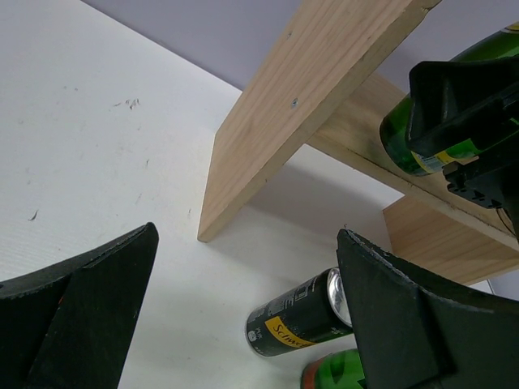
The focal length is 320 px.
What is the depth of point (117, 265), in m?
0.11
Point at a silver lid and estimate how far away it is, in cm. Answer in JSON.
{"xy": [336, 292], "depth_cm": 26.9}
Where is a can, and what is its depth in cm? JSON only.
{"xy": [306, 316], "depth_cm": 28.3}
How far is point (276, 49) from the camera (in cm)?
38.2
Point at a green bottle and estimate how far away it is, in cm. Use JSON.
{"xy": [501, 44], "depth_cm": 19.2}
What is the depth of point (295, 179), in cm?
55.6
